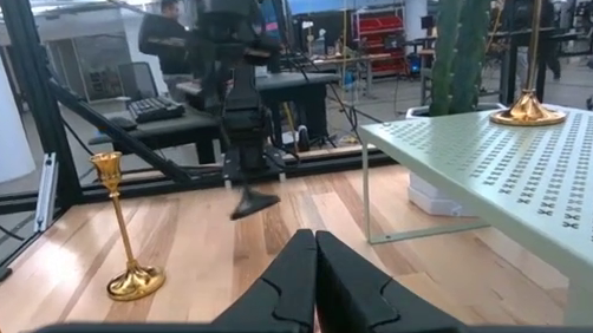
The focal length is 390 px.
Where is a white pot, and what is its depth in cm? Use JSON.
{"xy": [428, 197], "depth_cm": 54.9}
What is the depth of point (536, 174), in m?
0.25
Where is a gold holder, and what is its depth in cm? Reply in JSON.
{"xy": [137, 283], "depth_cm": 44.0}
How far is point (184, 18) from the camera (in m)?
0.52
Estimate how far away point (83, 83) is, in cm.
399.3
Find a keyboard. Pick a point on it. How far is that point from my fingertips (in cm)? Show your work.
Where the fingertips would meet: pixel (315, 247), depth: about 10.9 cm
Keyboard: pixel (152, 109), depth: about 123.2 cm
Ahead = object depth - fingertip depth = 123.2 - 10.9 = 112.3 cm
Right of the fingertips: about -41.0 cm
Down from the fingertips: about -25.1 cm
Distance = sqrt(ahead^2 + right^2 + down^2) = sqrt(112.3^2 + (-41.0)^2 + (-25.1)^2) = 122.2 cm
